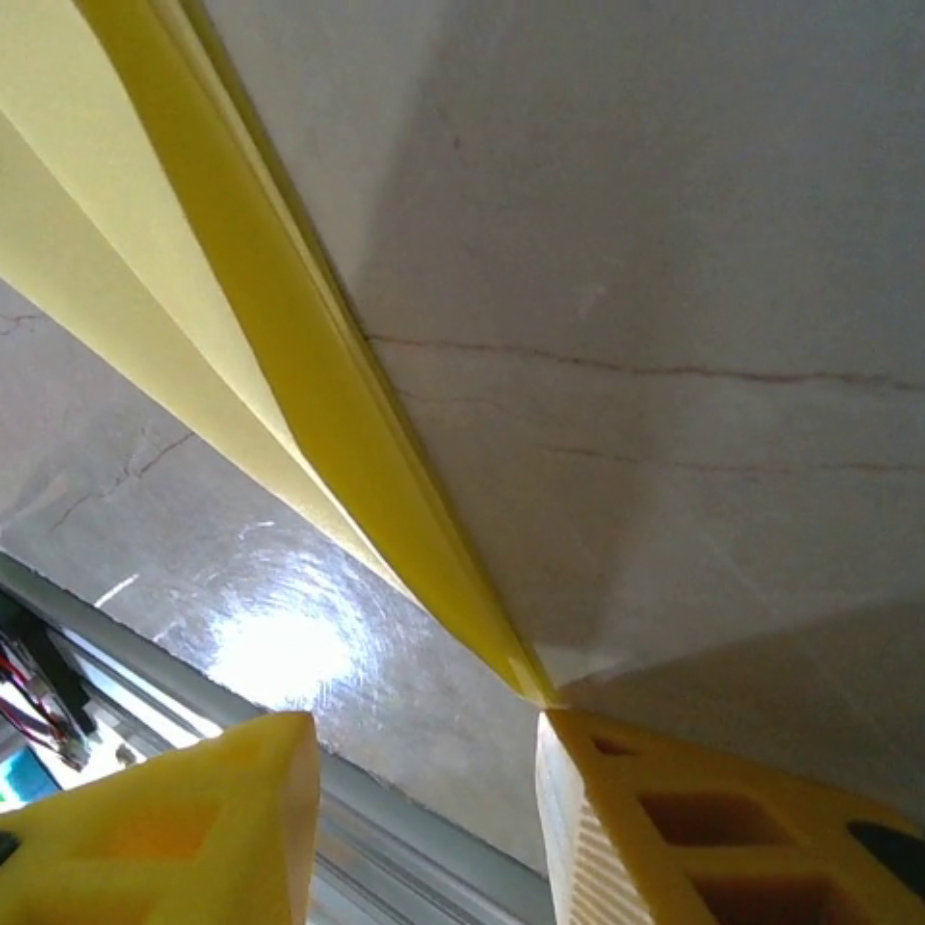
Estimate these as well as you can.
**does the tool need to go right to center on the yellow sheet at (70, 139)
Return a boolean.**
false

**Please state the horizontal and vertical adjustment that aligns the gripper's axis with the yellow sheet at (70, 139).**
4.2 cm to the left; 6.8 cm up

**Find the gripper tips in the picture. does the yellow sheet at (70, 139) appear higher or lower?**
higher

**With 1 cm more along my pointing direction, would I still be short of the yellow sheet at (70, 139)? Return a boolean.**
true

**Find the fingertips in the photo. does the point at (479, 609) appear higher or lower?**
higher

